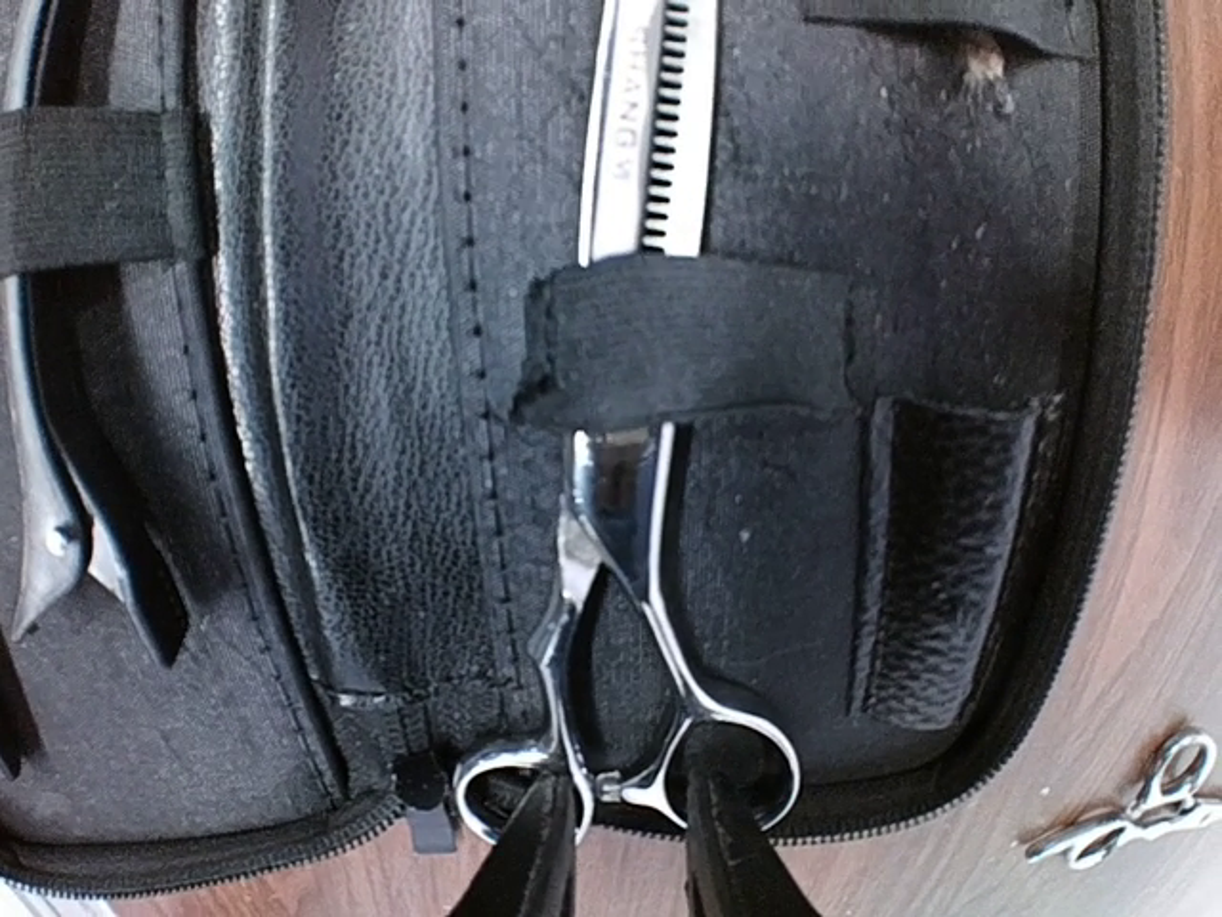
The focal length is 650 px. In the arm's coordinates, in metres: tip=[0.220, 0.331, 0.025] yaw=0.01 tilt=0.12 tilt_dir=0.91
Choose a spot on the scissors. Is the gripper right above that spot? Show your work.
Scissors: at (655, 65)
Spot straight below the gripper: (630, 798)
Offset right in the image ≈ 0.004 m
Offset up in the image ≈ 0.102 m
Image right, in the arm's axes = (cos(yaw), sin(yaw)) = (cos(0.01), sin(0.01)) = (1.000, 0.010)
Image up, in the arm's axes = (-sin(yaw), cos(yaw)) = (-0.010, 1.000)
Move = offset right × image right + offset up × image up = 0.004 × (1.000, 0.010) + 0.102 × (-0.010, 1.000) = (0.003, 0.102) m
Target = tip + move = (0.220, 0.331) + (0.003, 0.102) = (0.223, 0.433) m
Length of the move = √(0.003² + 0.102²) = 0.102 m
Lined up (within 0.02 m)? 0.102 ≥ 0.02, so no
